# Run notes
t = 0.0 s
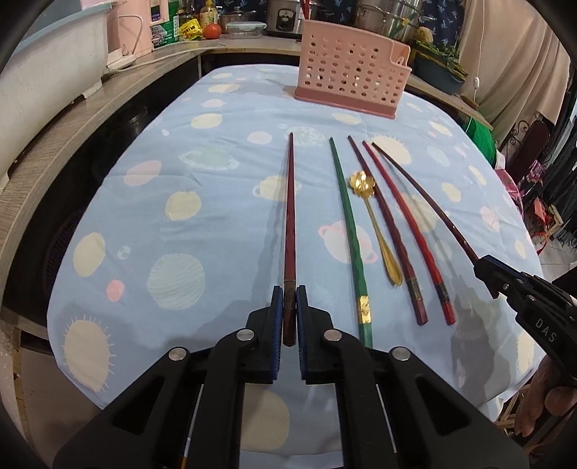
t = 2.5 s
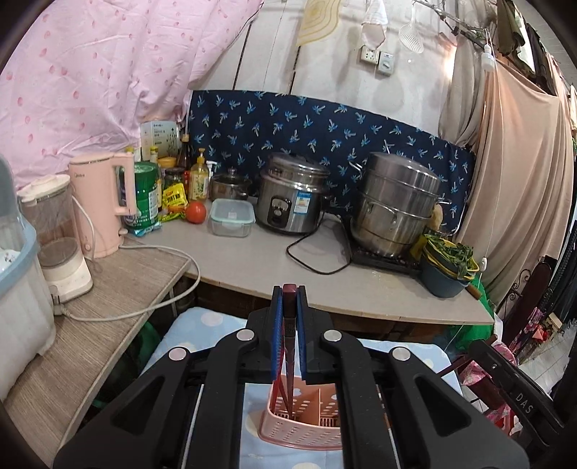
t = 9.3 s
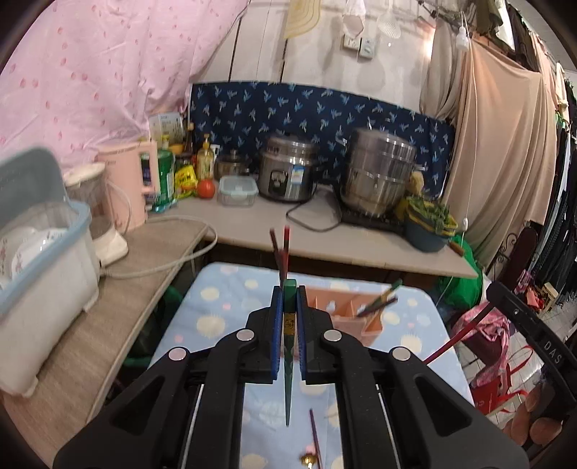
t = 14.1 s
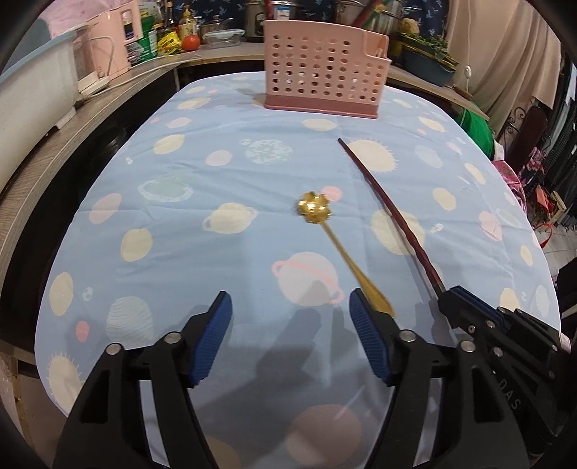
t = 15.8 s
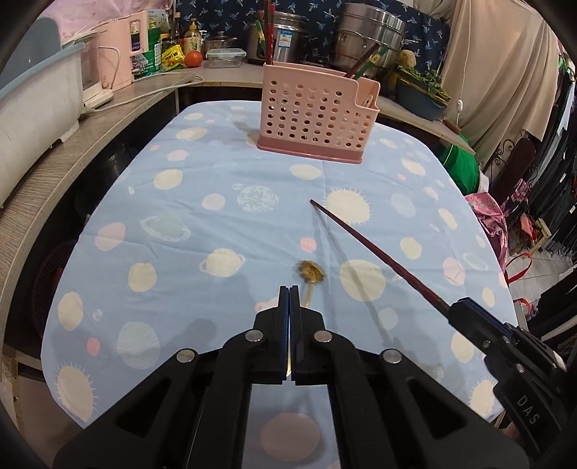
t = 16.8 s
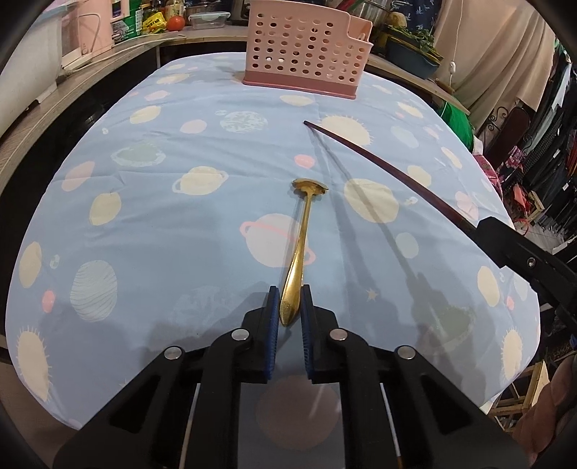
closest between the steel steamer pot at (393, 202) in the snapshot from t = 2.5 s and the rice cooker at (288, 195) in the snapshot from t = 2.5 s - the steel steamer pot
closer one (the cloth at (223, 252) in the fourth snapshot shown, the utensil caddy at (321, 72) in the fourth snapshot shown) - the cloth
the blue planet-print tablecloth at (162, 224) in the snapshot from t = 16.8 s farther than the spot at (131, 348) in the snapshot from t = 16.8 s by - 4.6 centimeters
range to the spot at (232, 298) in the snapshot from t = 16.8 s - 12.5 centimeters
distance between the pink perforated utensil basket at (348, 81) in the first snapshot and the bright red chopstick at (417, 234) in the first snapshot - 26.4 centimeters
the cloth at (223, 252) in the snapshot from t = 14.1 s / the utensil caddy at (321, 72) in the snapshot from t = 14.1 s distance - 27.4 centimeters
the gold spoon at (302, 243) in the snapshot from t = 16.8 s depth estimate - 14.7 centimeters
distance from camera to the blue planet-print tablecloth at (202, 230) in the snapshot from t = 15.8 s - 23.5 centimeters
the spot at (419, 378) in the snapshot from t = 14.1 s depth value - 5.1 centimeters
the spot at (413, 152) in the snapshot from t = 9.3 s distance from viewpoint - 70.4 centimeters
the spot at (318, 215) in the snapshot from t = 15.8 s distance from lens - 27.2 centimeters
